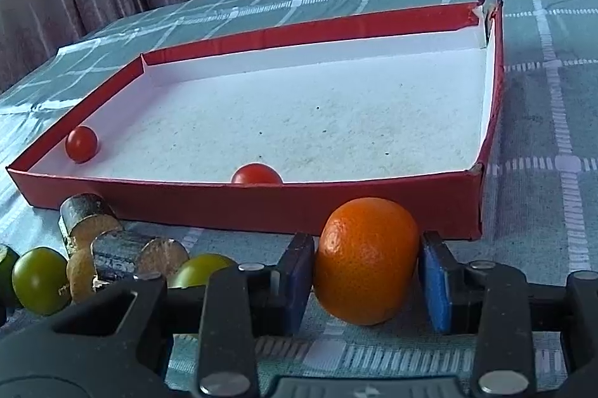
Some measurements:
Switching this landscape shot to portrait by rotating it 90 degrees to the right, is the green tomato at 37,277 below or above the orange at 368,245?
above
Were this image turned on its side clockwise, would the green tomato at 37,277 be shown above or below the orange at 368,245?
above
